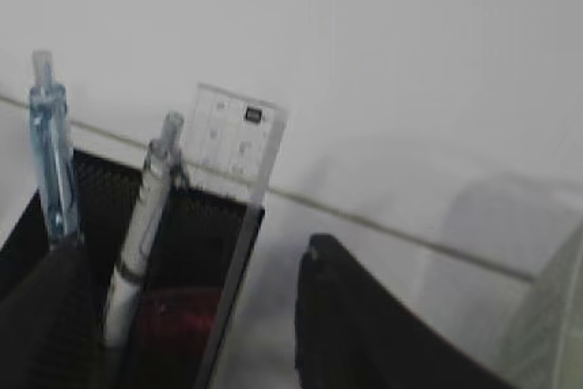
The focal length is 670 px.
Question: Left of the end effector or right of it, where's the blue-grey pen at <49, 110>?
Answer: left

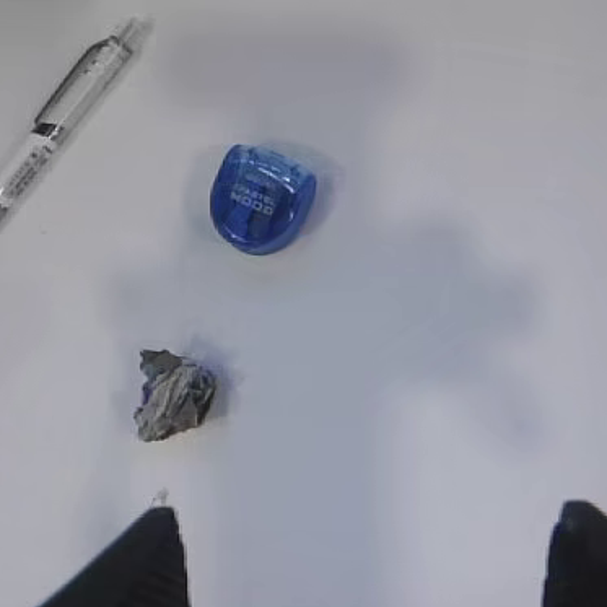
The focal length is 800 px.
Question: Left of the end effector or right of it, where's the blue pencil sharpener at <261, 199>?
Answer: left

